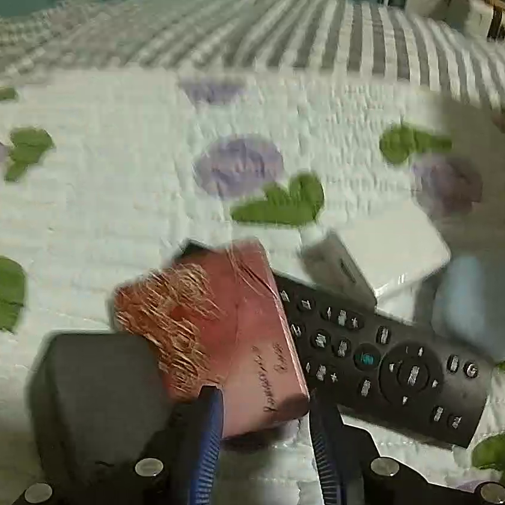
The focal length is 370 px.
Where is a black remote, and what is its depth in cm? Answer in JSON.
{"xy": [386, 362], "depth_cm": 14.0}
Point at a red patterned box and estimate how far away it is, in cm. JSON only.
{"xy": [217, 338], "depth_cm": 13.4}
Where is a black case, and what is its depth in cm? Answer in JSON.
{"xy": [92, 404], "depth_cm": 10.3}
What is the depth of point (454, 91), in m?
0.22
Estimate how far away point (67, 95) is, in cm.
19.3
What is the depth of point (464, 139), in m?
0.20
